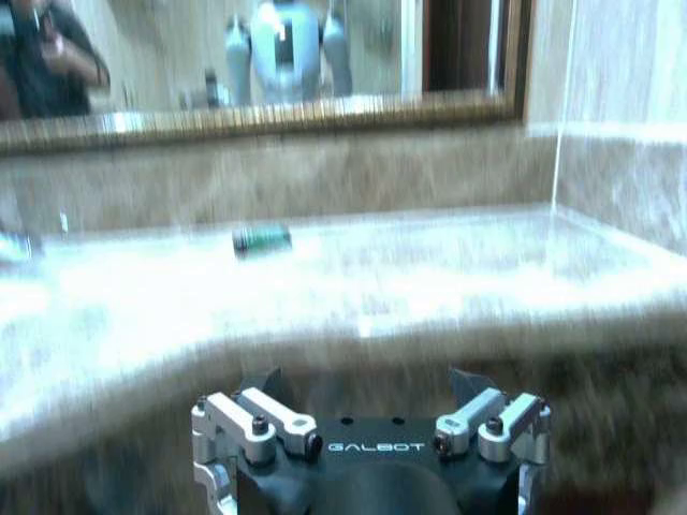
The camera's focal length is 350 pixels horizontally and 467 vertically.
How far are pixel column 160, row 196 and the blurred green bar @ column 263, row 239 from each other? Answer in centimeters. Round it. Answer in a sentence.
The real-world distance between pixel column 160, row 196 and the blurred green bar @ column 263, row 239 is approximately 28 cm.
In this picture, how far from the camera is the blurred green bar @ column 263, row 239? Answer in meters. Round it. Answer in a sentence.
From the lens, the blurred green bar @ column 263, row 239 is about 0.60 m away.
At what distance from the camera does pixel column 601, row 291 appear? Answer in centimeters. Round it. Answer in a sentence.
The camera sees pixel column 601, row 291 at a depth of 41 cm.
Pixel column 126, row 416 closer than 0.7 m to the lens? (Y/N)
Y
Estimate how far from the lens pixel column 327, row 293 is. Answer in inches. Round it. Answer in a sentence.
From where the picture was taken, pixel column 327, row 293 is about 18 in away.
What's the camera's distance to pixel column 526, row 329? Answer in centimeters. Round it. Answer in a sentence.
Relative to the camera, pixel column 526, row 329 sits at a depth of 39 cm.
